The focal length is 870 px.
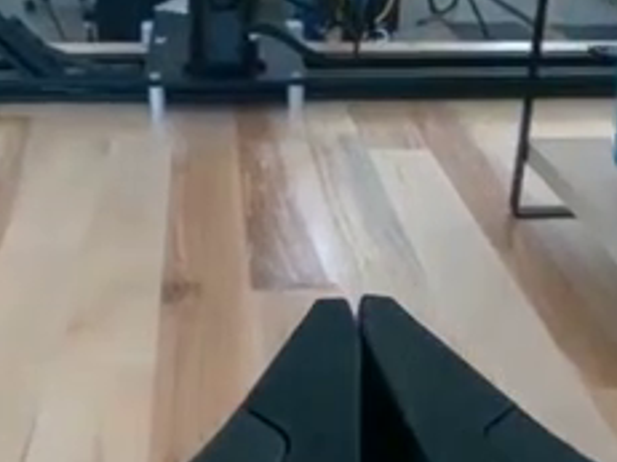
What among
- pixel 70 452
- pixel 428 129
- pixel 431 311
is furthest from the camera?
pixel 428 129

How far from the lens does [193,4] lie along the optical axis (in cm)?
64.7

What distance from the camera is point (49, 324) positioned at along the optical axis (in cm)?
39.0

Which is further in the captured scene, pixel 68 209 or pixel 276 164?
pixel 276 164

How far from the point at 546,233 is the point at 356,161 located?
0.139 m

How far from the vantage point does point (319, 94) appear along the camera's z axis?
69.1 cm

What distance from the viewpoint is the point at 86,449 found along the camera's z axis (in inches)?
12.51

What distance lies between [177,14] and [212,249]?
34.8 centimetres

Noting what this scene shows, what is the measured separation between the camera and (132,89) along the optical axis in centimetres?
67.2

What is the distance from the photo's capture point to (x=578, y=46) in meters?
0.788

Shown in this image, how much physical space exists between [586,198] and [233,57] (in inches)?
12.83

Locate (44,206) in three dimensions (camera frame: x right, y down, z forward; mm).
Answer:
(-155, -14, 498)

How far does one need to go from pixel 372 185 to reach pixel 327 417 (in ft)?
1.552

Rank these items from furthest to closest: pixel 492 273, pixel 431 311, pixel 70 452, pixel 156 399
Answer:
1. pixel 492 273
2. pixel 431 311
3. pixel 156 399
4. pixel 70 452

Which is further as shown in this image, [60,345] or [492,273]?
[492,273]

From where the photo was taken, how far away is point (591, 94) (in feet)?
2.364

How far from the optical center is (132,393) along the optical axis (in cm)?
35.0

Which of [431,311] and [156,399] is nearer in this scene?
[156,399]

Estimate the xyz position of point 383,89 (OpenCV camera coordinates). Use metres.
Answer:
(0.059, -0.114, 0.699)

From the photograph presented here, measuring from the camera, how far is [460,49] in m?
0.764

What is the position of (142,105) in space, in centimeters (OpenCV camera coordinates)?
(-12.9, -9.8, 66.3)

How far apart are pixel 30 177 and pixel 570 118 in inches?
15.75

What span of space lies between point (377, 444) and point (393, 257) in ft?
1.245
